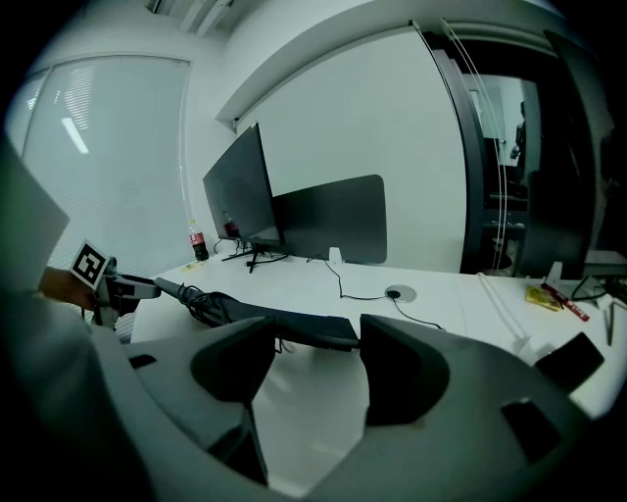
The spot at (x=397, y=178) has a depth from the camera of 47 cm.
The spot at (x=374, y=261) has a depth from the camera of 40 cm.
The spot at (x=296, y=201) has a depth from the camera of 49 cm.
The spot at (x=220, y=136) has a depth from the camera of 87 cm.
The spot at (x=261, y=289) has a depth from the camera of 39 cm.
